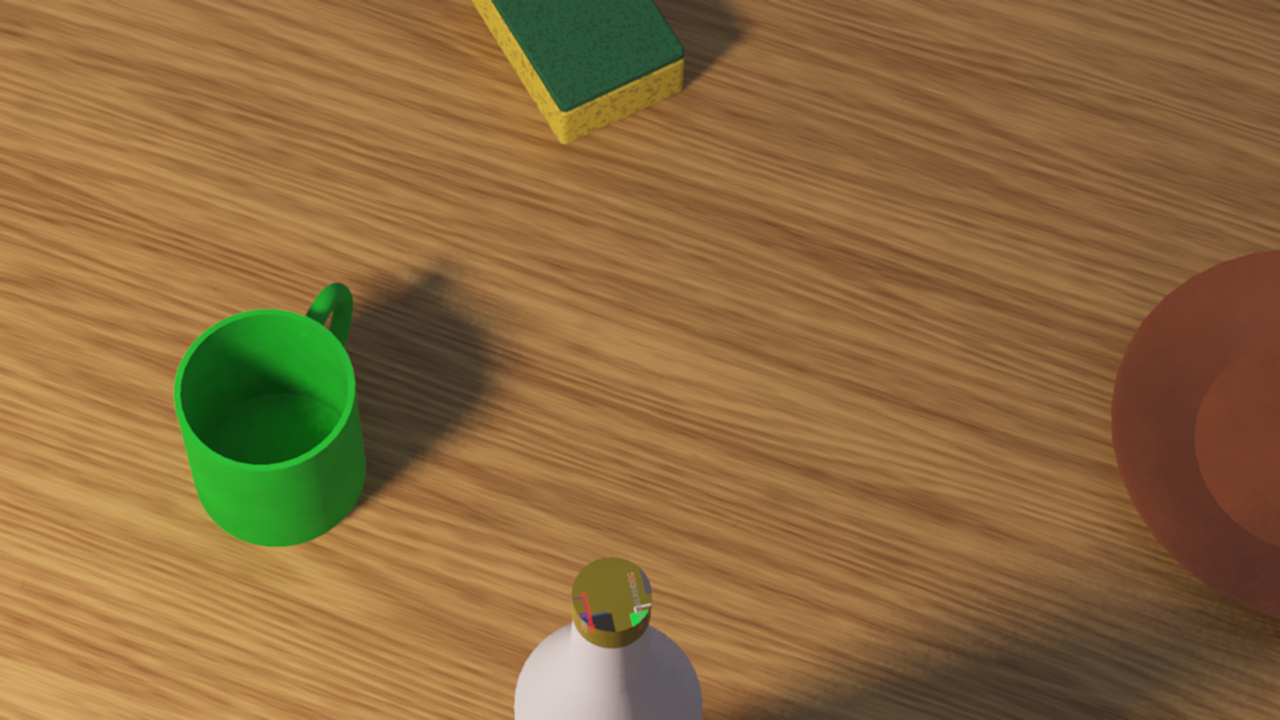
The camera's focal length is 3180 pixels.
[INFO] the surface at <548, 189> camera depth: 5 feet
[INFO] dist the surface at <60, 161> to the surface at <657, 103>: 1 foot
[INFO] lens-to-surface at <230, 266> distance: 5 feet
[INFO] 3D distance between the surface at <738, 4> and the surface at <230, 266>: 1 foot
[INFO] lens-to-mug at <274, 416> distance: 5 feet
